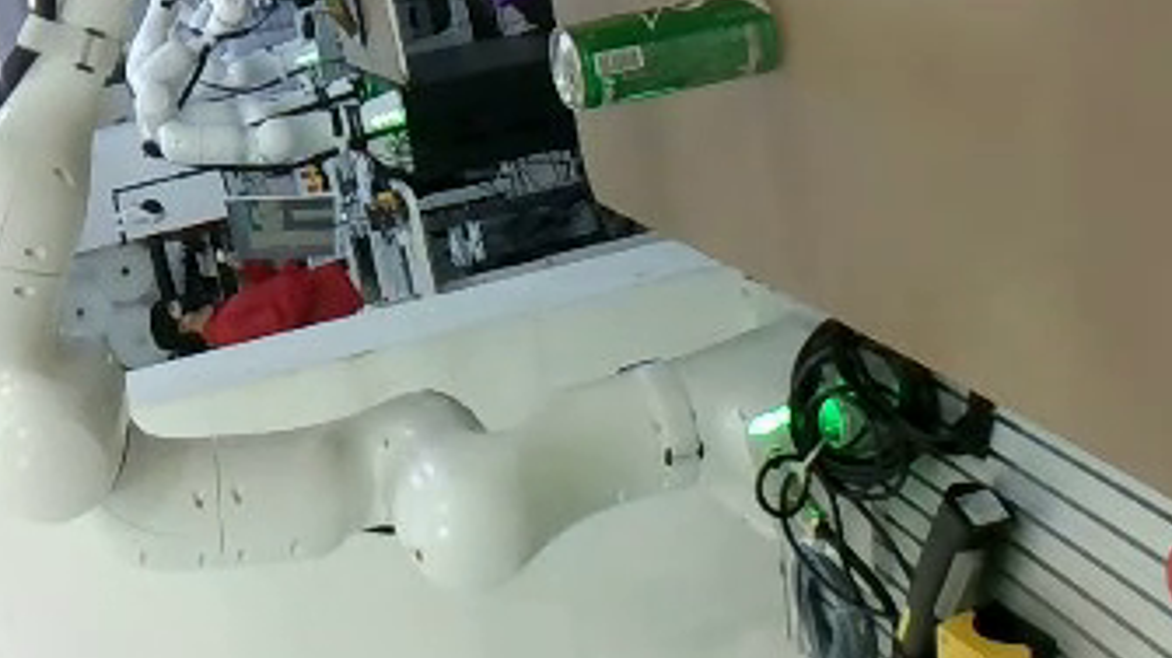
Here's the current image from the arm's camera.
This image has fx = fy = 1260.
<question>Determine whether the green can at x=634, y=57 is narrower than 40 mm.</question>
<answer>no</answer>
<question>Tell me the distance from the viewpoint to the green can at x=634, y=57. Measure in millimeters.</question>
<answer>approximately 710 mm</answer>
